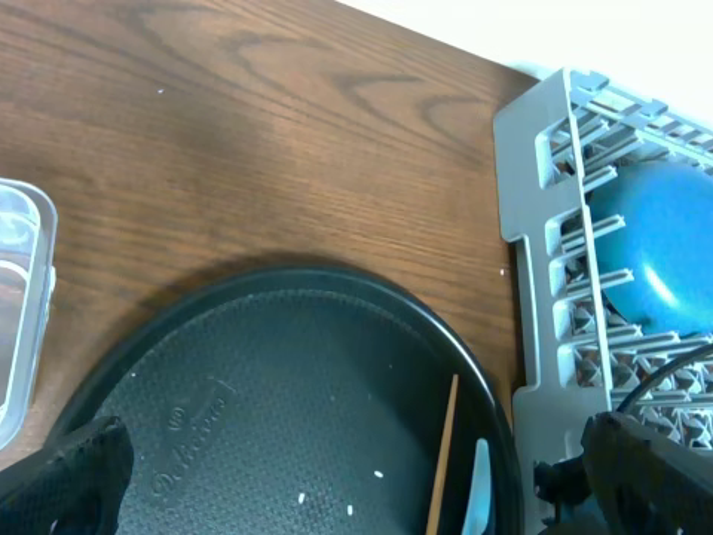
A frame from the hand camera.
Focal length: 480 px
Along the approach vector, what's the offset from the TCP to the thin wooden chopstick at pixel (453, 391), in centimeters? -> 26.3
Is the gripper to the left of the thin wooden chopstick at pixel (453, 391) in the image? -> yes
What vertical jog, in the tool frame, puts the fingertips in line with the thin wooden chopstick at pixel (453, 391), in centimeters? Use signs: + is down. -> 21.2
